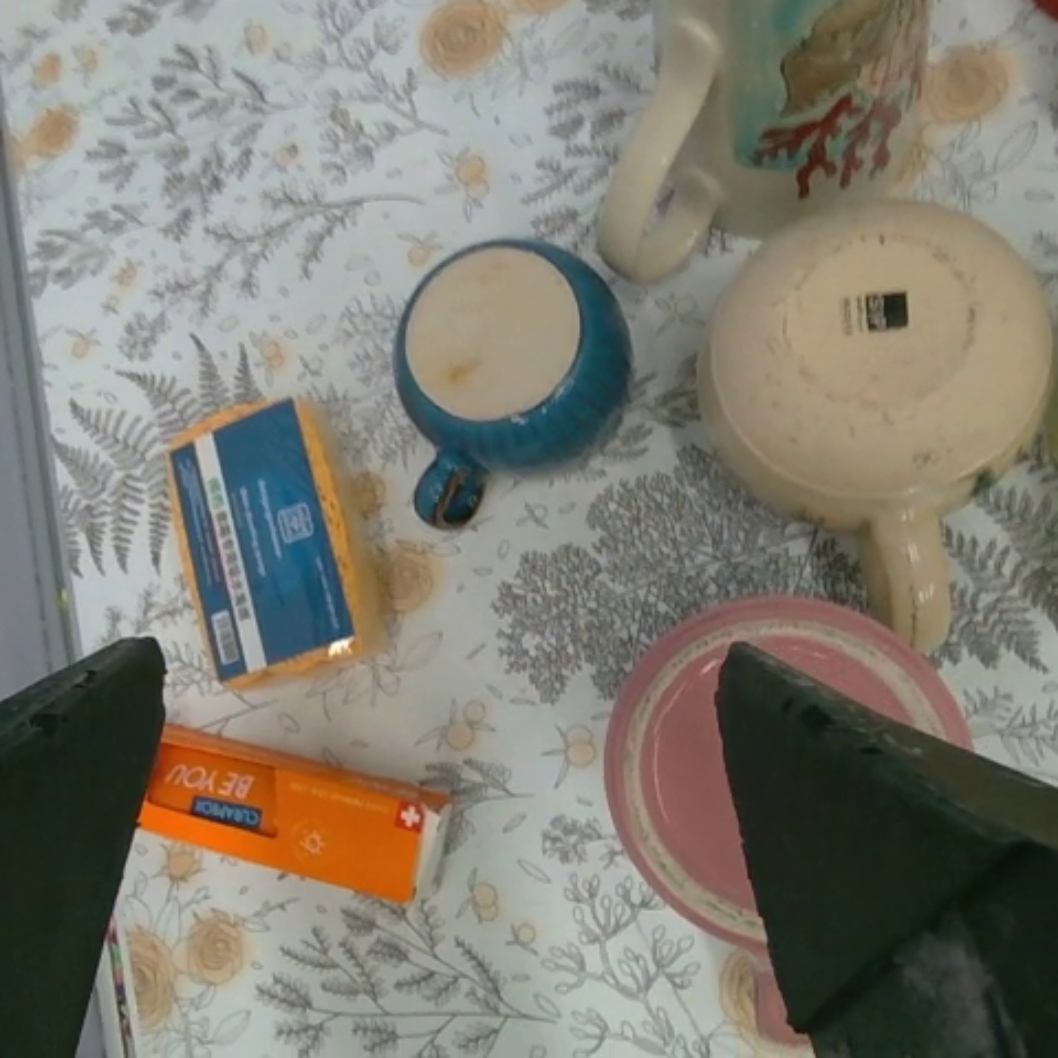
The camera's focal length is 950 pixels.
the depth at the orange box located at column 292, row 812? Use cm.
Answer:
around 35.1 cm
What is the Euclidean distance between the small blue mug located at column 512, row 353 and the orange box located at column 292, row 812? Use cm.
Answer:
around 18.5 cm
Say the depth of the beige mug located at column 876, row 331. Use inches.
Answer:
around 10.1 in
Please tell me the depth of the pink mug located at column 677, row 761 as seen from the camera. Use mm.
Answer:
around 229 mm
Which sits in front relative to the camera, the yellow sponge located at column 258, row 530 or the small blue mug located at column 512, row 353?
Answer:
the small blue mug
